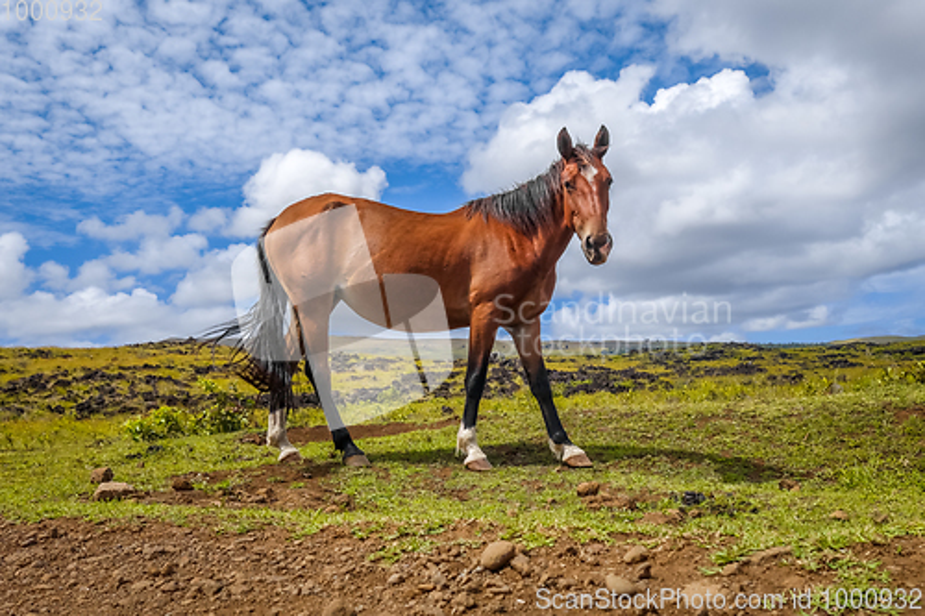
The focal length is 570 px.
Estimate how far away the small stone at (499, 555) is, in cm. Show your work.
Endpoints: (480, 555), (515, 555)
Real span ≈ 19.9 cm
Span in the image = 515 − 480 = 35 px
Depth = focal length × real span / span in the image = 570 × 19.9 / 35 = 324.1 cm
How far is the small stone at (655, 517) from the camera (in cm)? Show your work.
Endpoints: (642, 518), (671, 518)
Real span ≈ 22.2 cm
Span in the image = 671 − 642 = 29 px
Depth = focal length × real span / span in the image = 570 × 22.2 / 29 = 436.3 cm
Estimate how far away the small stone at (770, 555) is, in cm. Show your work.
Endpoints: (749, 560), (790, 547)
Real span ≈ 24.1 cm
Span in the image = √((790 − 749)² + (560 − 547)²) = 43 px
Depth = focal length × real span / span in the image = 570 × 24.1 / 43 = 319.5 cm
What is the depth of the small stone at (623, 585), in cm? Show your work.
Endpoints: (604, 581), (637, 590)
Real span ≈ 17.7 cm
Span in the image = √((637 − 604)² + (590 − 581)²) = 34 px
Depth = focal length × real span / span in the image = 570 × 17.7 / 34 = 296.7 cm
